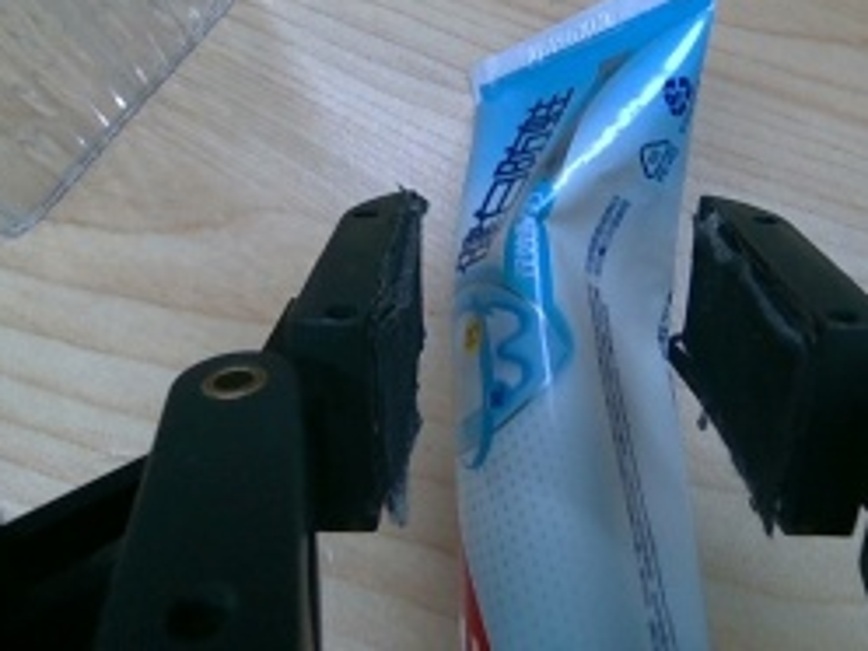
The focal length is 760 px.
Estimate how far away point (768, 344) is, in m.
0.081
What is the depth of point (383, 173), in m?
0.159
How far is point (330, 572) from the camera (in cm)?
13.2
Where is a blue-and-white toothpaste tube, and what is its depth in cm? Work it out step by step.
Location: (572, 470)
Edge pixels: (456, 301), (666, 303)
Apparent span = √((666 − 456)² + (303 − 301)²) = 210 px
Physical span ≈ 3.1 cm
Distance = focal length × physical span ÷ apparent span = 760 × 3.1 ÷ 210 = 11.2 cm
